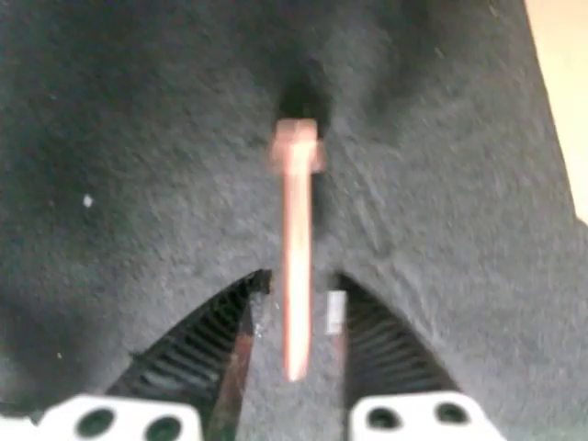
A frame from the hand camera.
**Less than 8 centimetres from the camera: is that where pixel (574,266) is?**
No

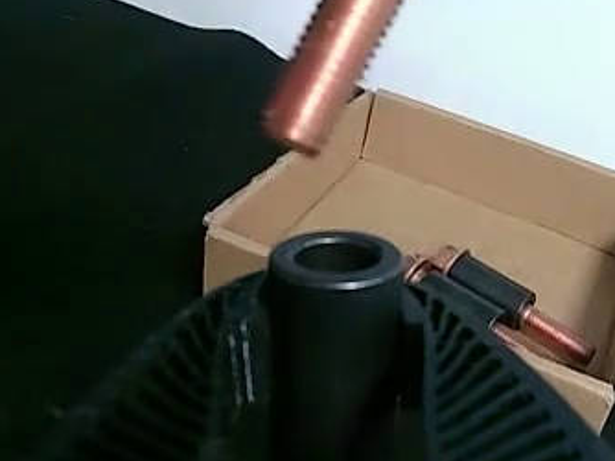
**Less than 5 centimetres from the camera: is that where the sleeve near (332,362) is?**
No

